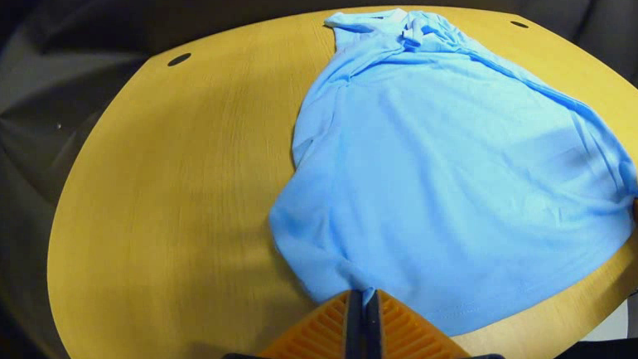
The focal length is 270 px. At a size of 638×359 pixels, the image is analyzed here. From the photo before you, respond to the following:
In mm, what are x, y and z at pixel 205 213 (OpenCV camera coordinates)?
(-93, 30, 198)

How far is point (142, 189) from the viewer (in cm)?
22.9

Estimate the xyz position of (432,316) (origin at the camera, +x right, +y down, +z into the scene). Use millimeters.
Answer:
(61, 90, 122)

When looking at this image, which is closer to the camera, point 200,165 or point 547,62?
point 200,165

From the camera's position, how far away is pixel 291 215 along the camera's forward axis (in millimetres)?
168

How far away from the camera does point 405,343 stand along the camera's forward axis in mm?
80

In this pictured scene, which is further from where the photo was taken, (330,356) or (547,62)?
(547,62)

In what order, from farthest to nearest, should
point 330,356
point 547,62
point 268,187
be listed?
1. point 547,62
2. point 268,187
3. point 330,356

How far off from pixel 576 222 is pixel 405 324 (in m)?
0.167

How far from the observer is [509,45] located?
0.339 meters

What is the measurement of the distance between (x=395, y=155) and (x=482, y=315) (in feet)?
0.477

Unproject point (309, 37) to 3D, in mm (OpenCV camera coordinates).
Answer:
(-27, -279, 402)

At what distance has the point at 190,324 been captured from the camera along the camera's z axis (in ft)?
0.461

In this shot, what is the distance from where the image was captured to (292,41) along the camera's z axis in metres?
0.401

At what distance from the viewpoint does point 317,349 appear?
8.1 centimetres

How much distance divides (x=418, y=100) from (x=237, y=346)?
27.9 centimetres

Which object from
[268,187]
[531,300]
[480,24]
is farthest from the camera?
[480,24]

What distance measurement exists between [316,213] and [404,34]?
0.286m

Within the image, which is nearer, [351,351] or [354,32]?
[351,351]

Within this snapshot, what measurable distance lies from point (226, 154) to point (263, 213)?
86 millimetres

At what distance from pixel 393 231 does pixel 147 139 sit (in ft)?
1.018

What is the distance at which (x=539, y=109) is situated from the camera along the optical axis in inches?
8.23

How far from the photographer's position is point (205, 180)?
22.1 centimetres
